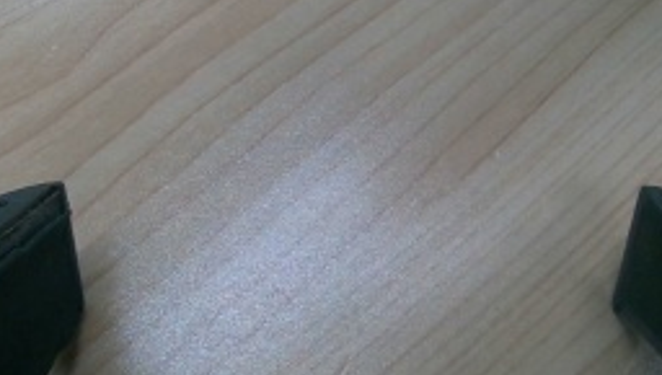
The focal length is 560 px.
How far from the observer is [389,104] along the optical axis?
115mm

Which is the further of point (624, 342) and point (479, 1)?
point (479, 1)

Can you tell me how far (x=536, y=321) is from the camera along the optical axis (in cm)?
9.8

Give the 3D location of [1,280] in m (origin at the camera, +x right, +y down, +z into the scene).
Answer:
(-0.039, 0.011, 0.065)

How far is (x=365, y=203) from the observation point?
106 mm

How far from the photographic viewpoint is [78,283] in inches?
3.59

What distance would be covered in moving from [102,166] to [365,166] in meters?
0.050

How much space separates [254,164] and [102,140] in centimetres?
3.0

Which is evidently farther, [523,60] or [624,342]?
[523,60]

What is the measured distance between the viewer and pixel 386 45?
0.121 m

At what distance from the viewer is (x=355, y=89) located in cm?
11.6

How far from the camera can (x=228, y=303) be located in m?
0.096

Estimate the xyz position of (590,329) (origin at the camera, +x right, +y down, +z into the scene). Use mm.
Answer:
(45, 25, 98)

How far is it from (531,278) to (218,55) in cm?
7.6

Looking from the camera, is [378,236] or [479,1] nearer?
[378,236]

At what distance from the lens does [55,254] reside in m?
0.077

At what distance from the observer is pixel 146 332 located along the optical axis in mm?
93

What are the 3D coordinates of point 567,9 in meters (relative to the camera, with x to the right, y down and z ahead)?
(0.053, -0.040, 0.128)

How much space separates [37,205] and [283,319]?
0.043 m
